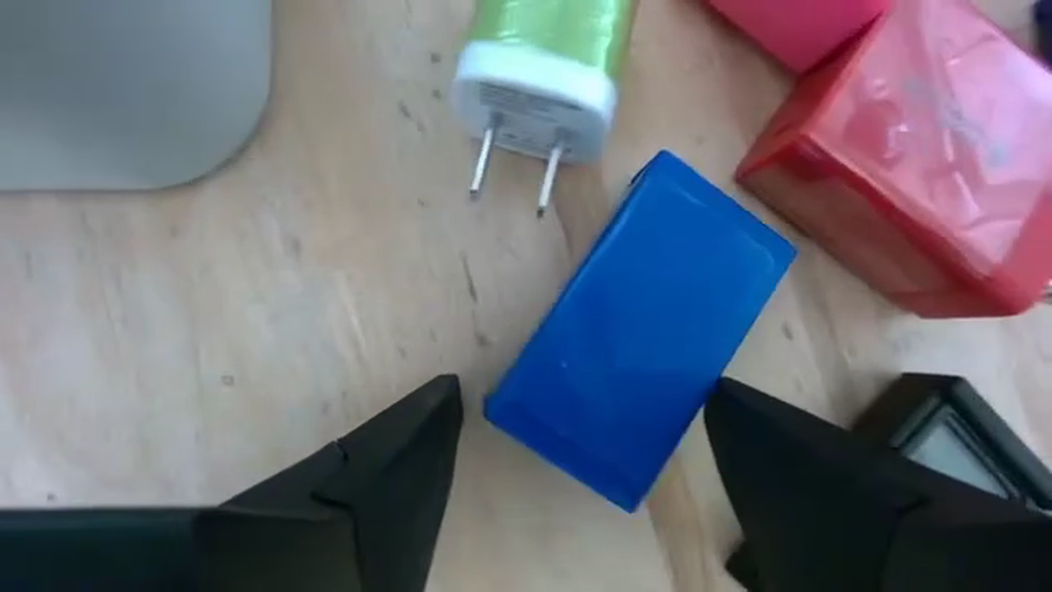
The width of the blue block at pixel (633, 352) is 3.2cm.
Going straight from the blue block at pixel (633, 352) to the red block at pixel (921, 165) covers 6.1cm.
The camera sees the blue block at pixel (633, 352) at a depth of 9.3cm.
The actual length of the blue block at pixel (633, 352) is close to 5.7cm.
